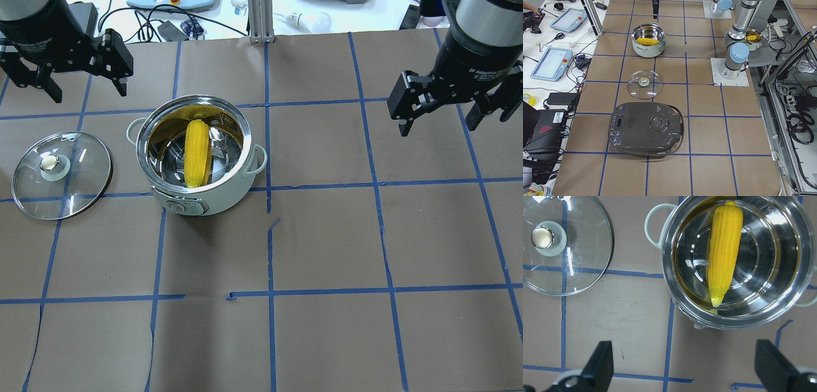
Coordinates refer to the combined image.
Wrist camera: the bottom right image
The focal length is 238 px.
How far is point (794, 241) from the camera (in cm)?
37.5
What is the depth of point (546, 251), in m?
0.462
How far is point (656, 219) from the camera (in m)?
0.495
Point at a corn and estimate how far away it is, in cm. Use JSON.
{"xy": [725, 249], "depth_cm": 40.7}
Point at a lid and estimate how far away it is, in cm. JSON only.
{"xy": [556, 238], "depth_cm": 46.0}
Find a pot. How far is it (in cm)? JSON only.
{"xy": [669, 264], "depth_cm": 37.7}
